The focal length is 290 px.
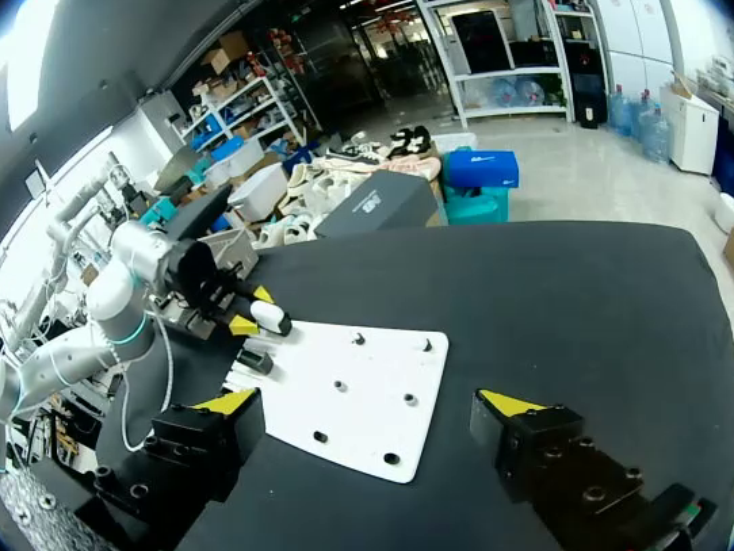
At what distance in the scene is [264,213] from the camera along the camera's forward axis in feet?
5.758

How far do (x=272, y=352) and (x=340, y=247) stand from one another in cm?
21.5

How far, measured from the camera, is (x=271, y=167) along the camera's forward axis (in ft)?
6.167

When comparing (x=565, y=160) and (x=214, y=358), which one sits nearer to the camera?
(x=214, y=358)

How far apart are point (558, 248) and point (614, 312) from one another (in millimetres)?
115

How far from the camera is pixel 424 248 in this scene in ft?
1.326

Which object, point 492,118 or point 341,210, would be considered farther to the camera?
point 492,118

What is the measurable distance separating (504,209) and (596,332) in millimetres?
1101

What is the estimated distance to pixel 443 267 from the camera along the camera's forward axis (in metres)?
0.365

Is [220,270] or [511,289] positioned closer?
[511,289]

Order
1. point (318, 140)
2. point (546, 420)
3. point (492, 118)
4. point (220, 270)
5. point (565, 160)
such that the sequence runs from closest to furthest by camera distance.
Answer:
point (546, 420), point (220, 270), point (565, 160), point (492, 118), point (318, 140)

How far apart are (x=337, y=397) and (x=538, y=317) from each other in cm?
23.1

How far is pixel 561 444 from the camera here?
57mm

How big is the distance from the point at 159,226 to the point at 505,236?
1879 millimetres

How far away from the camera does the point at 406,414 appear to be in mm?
244

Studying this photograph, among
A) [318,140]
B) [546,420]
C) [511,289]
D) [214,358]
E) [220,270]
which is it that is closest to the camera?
[546,420]

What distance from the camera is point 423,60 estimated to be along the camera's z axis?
9.907 ft

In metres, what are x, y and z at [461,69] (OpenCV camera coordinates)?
(0.944, -2.111, 2.240)

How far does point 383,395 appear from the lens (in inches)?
10.50

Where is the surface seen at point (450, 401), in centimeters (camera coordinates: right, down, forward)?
(7.9, 11.9, 24.3)

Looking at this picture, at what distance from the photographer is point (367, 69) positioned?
133.73 inches

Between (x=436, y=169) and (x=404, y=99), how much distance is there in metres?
3.379

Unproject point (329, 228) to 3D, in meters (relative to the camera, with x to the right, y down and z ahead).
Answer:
(-0.106, -0.136, 0.804)
